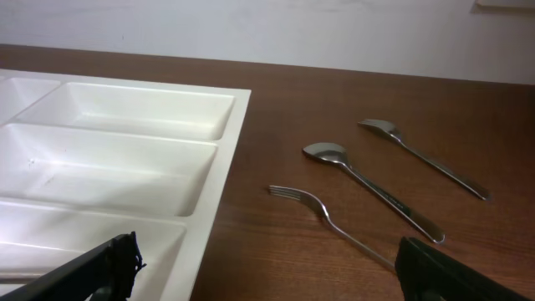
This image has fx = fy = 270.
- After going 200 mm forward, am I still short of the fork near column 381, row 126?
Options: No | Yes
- Yes
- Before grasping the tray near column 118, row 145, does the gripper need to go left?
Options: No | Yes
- Yes
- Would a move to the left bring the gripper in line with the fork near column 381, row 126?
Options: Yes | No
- No
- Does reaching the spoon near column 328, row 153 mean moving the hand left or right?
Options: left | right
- right
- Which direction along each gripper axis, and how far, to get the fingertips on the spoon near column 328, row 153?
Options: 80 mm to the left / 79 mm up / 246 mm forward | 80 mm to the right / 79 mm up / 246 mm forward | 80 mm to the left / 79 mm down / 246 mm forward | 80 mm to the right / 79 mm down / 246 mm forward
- 80 mm to the right / 79 mm down / 246 mm forward
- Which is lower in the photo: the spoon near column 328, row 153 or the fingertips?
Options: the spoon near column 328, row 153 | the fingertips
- the fingertips
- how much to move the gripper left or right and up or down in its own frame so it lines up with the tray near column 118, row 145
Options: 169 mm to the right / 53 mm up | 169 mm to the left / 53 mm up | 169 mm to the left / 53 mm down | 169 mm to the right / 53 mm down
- 169 mm to the left / 53 mm down
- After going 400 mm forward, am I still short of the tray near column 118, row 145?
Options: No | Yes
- No
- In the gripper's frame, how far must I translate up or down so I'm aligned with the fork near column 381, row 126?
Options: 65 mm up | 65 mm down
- 65 mm down
